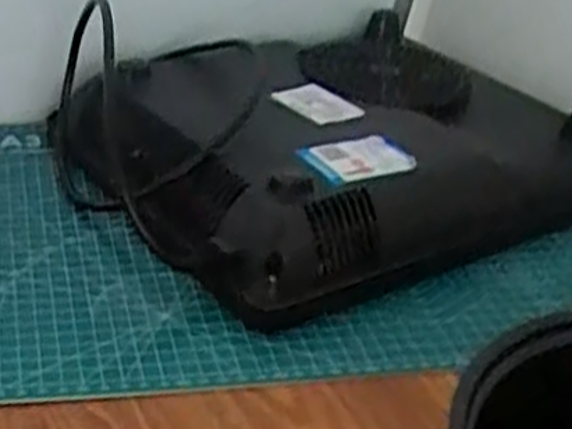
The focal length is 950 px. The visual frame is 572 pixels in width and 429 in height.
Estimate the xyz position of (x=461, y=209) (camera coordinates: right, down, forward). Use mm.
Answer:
(103, -3, 570)

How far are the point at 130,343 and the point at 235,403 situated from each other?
0.214 ft

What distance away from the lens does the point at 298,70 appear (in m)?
0.70

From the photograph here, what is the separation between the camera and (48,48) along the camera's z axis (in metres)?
0.58

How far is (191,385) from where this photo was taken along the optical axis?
470 millimetres

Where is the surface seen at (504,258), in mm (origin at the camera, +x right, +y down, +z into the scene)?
(135, 27, 602)

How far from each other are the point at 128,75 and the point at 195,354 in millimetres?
219

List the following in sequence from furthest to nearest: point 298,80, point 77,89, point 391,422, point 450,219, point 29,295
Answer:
point 298,80
point 77,89
point 450,219
point 29,295
point 391,422

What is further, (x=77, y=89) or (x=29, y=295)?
(x=77, y=89)

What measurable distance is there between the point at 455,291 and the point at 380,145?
0.10 meters

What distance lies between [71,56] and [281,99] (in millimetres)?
143

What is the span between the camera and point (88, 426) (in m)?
0.43

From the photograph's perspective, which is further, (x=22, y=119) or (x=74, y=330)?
(x=22, y=119)

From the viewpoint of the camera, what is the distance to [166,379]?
1.540 feet

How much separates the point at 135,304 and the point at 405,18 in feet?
1.45

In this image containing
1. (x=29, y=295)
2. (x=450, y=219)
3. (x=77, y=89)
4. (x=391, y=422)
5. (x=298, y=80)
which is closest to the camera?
(x=391, y=422)

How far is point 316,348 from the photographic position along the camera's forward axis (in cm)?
50.0

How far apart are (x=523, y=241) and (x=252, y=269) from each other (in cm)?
20.5

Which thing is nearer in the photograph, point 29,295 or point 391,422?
point 391,422

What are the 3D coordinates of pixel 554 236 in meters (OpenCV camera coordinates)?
(0.174, 0.014, 0.638)

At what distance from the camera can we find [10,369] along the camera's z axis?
456mm

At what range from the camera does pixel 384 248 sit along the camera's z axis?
549mm

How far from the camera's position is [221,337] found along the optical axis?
0.50 meters
